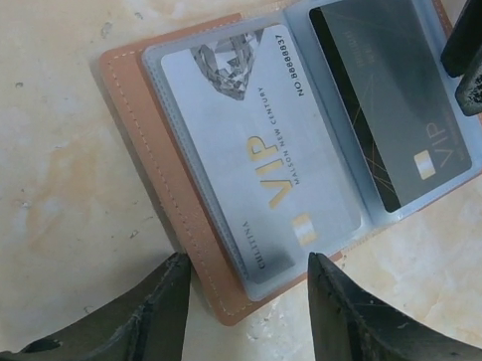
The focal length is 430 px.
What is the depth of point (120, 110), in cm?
14.4
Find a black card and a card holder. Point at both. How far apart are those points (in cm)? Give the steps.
Black card: pixel (368, 27), depth ≈ 17.5 cm
Card holder: pixel (303, 133), depth ≈ 16.2 cm
Difference in the image plane ≈ 5.4 cm
Depth difference = 17.5 - 16.2 = 1.3 cm
Total distance = √(difference in the image plane² + depth difference²) = √(5.4² + 1.3²) = 5.6 cm
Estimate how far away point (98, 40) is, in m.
0.15
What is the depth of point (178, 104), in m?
0.14
